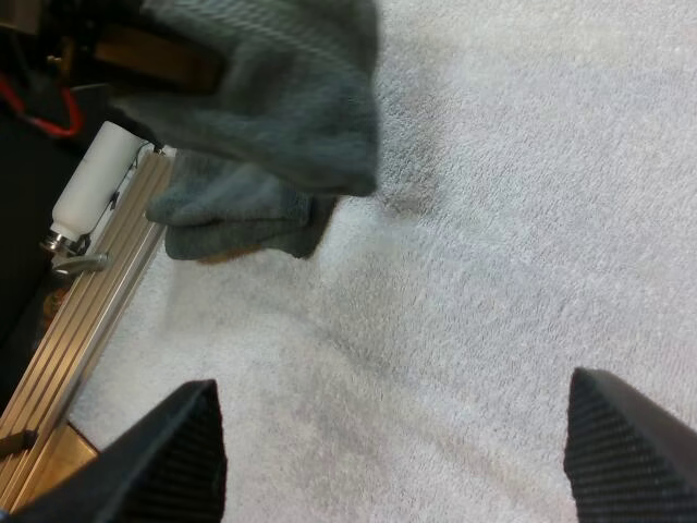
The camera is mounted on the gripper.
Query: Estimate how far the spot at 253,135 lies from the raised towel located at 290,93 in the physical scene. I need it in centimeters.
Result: 2.7 cm
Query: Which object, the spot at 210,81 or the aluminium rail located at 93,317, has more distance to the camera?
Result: the aluminium rail located at 93,317
